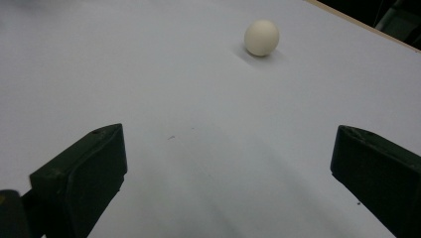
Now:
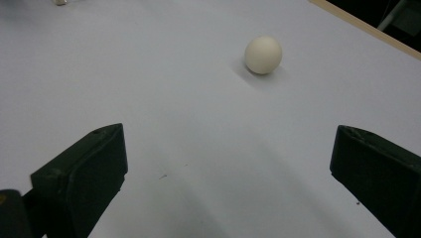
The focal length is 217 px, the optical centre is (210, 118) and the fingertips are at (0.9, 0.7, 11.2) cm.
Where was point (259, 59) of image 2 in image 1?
[258, 41]
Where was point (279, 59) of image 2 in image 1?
[277, 41]
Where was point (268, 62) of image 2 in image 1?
[267, 45]
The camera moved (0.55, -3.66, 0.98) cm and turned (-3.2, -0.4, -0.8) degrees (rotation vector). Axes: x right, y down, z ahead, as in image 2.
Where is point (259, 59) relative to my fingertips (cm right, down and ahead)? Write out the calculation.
Same point in image 1: (258, 41)
Lens distortion: small
With the camera's turn undone = (258, 41) rotated by (3.2, 0.4, 0.8) degrees = (262, 28)
Shift in y = 28 - 59 = -31 px
Pixels from centre = 28 - 118 = -90 px
Depth = (focal length · move down - pixels from centre · move ahead) / shift = (217 · (-3.66) - (-90) · 0.98) / (-31) = (-794.22 - (-88.2)) / (-31) = -706.02 / (-31) = 22.8 cm
Right of the camera = (x - centre x) · depth / focal length = (259 - 210) · 22.8 / 217 = 5.1 cm
Down from the camera = (y - centre y) · depth / focal length = (59 - 118) · 22.8 / 217 = -6.2 cm
From the fingertips = (right, down, depth) - fingertips = (5.1, -6.2, 22.8) - (0.9, 0.7, 11.2) = (4.2, -6.9, 11.6) cm
Would closing now pinch that exact spot? no
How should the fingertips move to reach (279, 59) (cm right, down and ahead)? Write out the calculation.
Same point in image 1: (277, 41)
Lens distortion: small
With the camera's turn undone = (277, 41) rotated by (3.2, 0.4, 0.8) degrees = (281, 28)
Shift in y = 28 - 59 = -31 px
Pixels from centre = 28 - 118 = -90 px
Depth = (focal length · move down - pixels from centre · move ahead) / shift = (217 · (-3.66) - (-90) · 0.98) / (-31) = (-794.22 - (-88.2)) / (-31) = -706.02 / (-31) = 22.8 cm
Right of the camera = (x - centre x) · depth / focal length = (279 - 210) · 22.8 / 217 = 7.2 cm
Down from the camera = (y - centre y) · depth / focal length = (59 - 118) · 22.8 / 217 = -6.2 cm
From the fingertips = (right, down, depth) - fingertips = (7.2, -6.2, 22.8) - (0.9, 0.7, 11.2) = (6.3, -6.9, 11.6) cm
Would closing now pinch that exact spot? no
